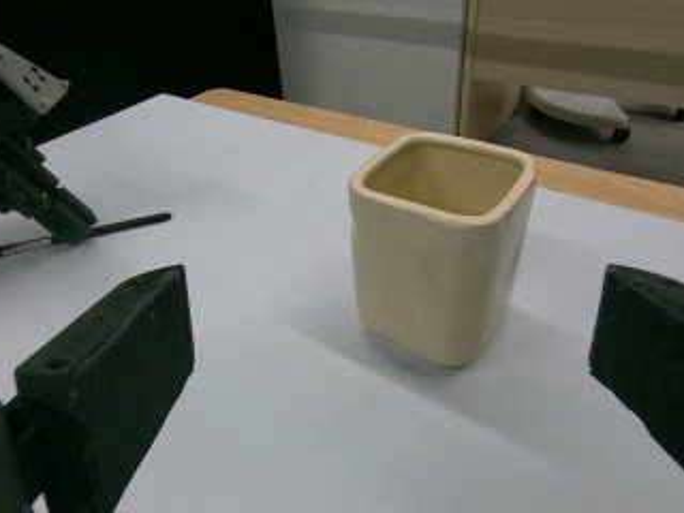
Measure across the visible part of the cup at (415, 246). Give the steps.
Actual size ≈ 9.3 cm
Opposite edges: (351, 233), (517, 267)
Size in pixels = √((517 − 351)² + (267 − 233)²) = 169 px
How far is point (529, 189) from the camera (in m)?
0.230
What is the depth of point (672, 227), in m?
0.364
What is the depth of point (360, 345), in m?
0.292
